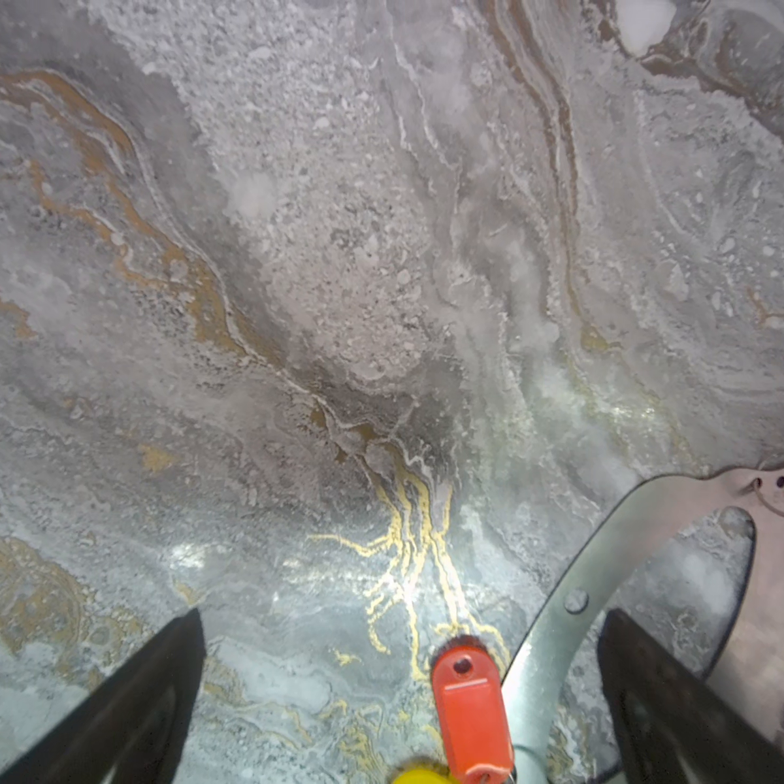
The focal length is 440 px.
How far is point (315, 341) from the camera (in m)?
0.13
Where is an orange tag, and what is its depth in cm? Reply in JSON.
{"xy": [464, 673], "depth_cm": 14.6}
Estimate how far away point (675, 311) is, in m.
0.14
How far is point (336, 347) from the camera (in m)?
0.13
